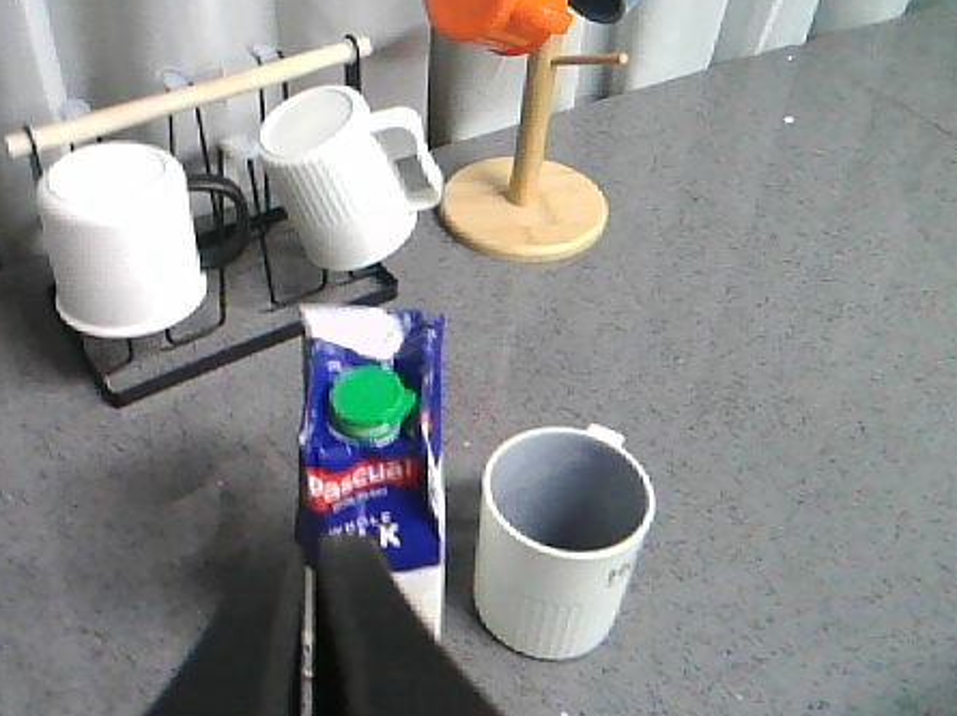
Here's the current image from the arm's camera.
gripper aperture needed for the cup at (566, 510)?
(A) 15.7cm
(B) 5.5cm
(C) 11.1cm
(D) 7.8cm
D
